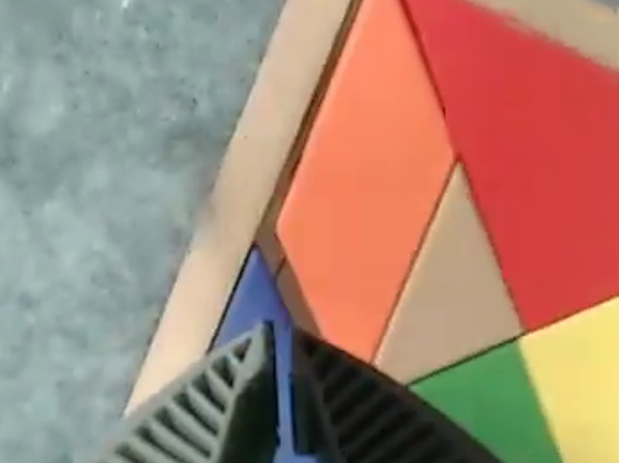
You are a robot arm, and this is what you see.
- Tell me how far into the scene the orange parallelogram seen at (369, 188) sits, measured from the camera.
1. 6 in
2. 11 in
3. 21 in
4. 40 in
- 1. 6 in
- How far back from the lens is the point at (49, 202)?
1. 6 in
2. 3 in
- 1. 6 in
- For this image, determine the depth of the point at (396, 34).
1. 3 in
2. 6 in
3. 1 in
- 2. 6 in
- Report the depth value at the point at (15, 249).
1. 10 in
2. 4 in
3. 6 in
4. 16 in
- 3. 6 in
